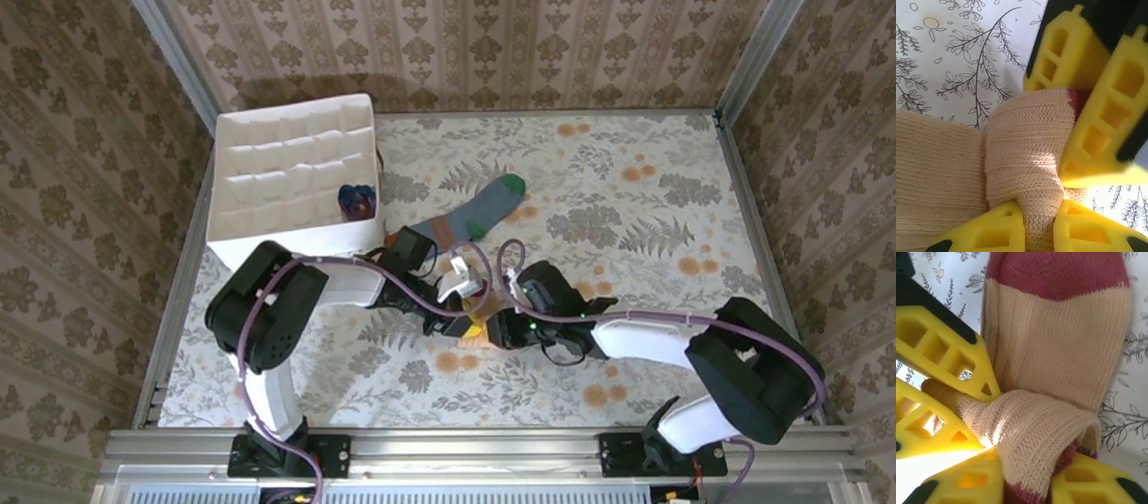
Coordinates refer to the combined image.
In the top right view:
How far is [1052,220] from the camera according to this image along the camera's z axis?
0.075 m

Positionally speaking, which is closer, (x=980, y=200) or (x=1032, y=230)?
(x=1032, y=230)

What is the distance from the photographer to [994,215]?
0.259 ft

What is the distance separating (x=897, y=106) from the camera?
11.3 cm

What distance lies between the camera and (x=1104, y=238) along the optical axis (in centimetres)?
6.7

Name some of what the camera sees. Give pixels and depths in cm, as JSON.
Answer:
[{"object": "peach sock", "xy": [915, 183], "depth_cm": 9.8}]

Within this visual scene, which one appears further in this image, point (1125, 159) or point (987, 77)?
point (987, 77)

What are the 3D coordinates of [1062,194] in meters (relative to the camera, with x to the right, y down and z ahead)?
(0.014, 0.025, 0.081)

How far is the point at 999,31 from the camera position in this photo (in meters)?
0.165

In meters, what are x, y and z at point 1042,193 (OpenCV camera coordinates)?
(0.007, 0.023, 0.079)

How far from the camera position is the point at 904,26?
0.134 m

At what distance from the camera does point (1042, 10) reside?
19.9 centimetres

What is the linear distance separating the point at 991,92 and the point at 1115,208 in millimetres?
107

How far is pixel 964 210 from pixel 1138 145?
7.6cm

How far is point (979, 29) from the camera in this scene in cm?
15.7

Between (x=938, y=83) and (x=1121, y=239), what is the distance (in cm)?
11.3

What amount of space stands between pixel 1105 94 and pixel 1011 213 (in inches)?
2.04

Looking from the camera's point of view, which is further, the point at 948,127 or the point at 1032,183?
the point at 948,127
